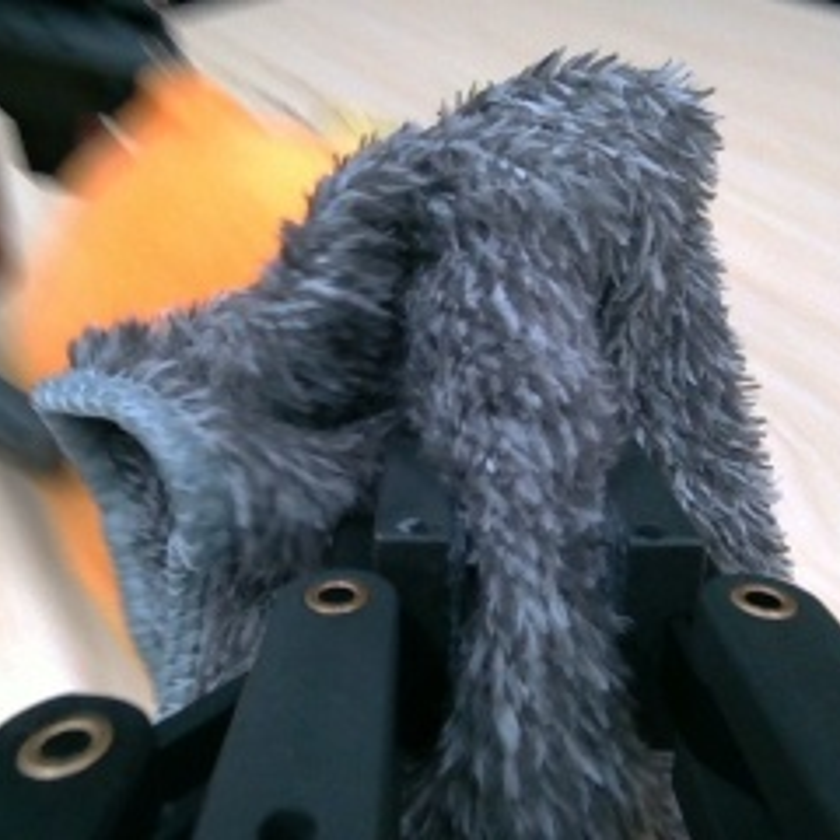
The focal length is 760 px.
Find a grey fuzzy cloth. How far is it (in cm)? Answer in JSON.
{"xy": [477, 309], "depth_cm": 8.2}
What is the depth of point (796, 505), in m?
0.216
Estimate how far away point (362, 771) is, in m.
0.050
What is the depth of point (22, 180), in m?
0.368
